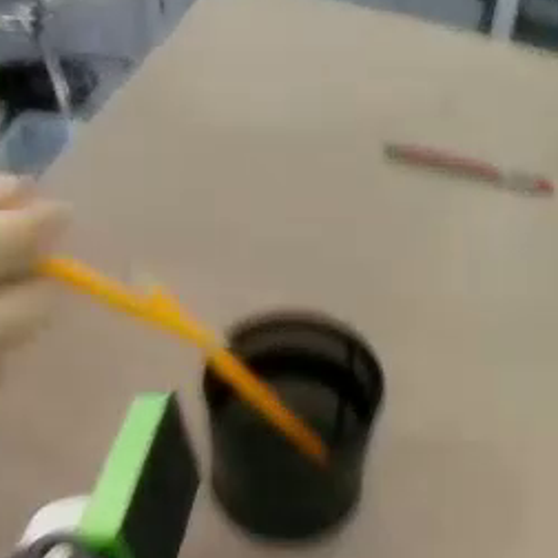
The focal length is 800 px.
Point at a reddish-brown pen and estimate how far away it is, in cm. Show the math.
Location: (468, 169)
Endpoints: (383, 148), (553, 189)
Apparent size = sqrt((553 - 383)**2 + (189 - 148)**2) = 175 px
Physical size ~ 14.1 cm
Distance = focal length * physical size / apparent size = 800 * 14.1 / 175 = 64.5 cm
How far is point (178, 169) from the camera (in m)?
0.59
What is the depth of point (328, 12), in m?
0.81
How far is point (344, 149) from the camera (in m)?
0.64
